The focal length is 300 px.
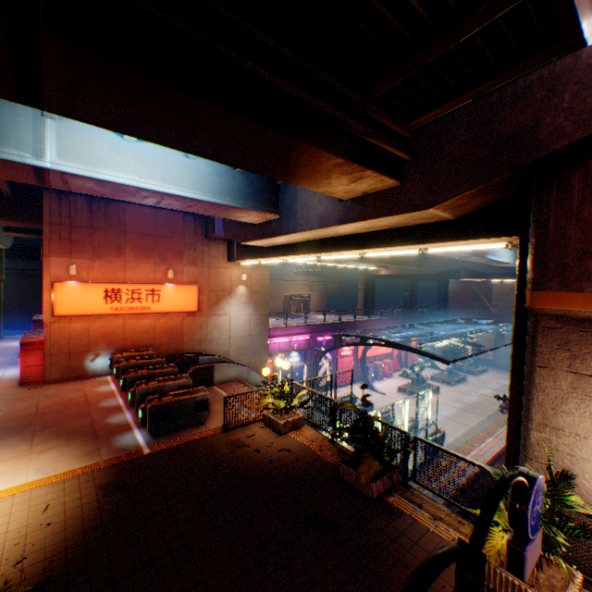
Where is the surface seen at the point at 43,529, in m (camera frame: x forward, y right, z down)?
(5.76, -4.91, 4.55)

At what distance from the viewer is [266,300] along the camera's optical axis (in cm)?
2094

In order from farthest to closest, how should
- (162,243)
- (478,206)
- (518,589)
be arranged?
(162,243) > (478,206) > (518,589)

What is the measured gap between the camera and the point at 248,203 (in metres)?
11.1

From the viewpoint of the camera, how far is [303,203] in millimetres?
10773

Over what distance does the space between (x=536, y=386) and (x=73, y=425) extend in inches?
518

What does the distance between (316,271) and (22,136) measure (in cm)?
5250

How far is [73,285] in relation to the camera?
548 inches

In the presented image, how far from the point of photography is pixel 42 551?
17.4ft

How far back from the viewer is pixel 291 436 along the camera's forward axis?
31.4 feet

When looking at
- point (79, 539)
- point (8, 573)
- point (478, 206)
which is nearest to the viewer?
point (8, 573)

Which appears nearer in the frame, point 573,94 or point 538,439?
point 573,94

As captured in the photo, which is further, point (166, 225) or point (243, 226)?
point (166, 225)

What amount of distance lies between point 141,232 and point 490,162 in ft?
51.2

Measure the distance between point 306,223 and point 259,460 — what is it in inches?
303

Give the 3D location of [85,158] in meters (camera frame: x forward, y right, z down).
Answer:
(7.96, -5.66, -3.70)

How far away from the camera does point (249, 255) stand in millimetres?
16734

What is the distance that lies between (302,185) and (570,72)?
18.3ft

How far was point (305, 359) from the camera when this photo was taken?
29.2 meters

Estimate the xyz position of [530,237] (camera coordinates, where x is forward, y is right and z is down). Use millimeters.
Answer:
(6125, 4852, -1215)

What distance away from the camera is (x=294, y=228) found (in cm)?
1120

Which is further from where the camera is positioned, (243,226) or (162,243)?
(162,243)

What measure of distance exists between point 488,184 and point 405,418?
1424 cm
